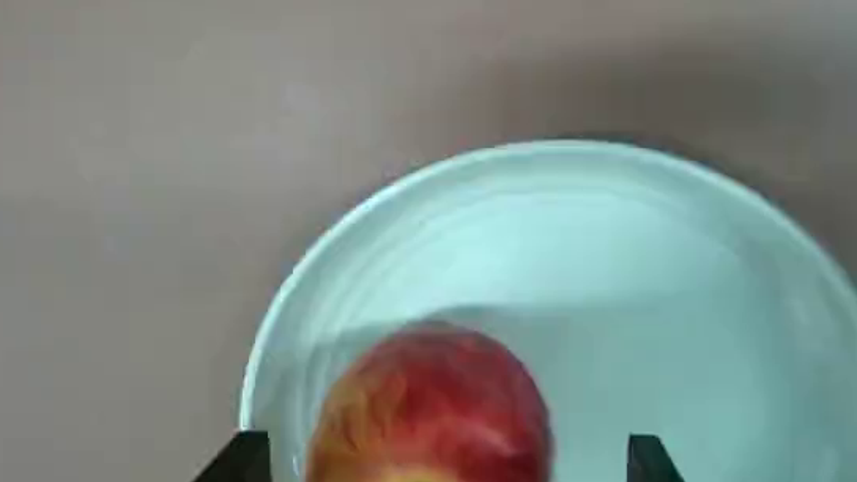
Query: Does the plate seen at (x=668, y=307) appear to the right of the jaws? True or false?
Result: True
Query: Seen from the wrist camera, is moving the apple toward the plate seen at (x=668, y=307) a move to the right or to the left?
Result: right
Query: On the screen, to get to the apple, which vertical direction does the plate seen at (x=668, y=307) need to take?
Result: down
